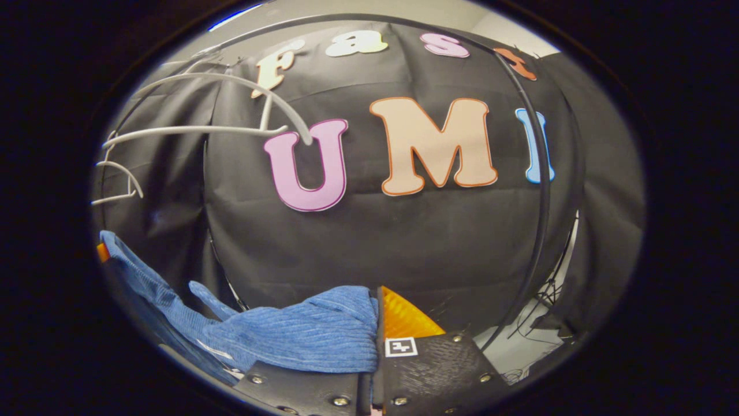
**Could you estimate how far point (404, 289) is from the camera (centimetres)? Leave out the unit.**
53.8

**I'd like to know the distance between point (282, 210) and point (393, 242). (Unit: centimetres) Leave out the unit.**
36.2

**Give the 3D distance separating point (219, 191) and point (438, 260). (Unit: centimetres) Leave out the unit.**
80.9

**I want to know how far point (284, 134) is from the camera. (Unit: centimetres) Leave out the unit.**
49.1

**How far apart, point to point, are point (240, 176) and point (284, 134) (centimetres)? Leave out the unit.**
23.4

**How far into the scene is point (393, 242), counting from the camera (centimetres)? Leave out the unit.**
51.6

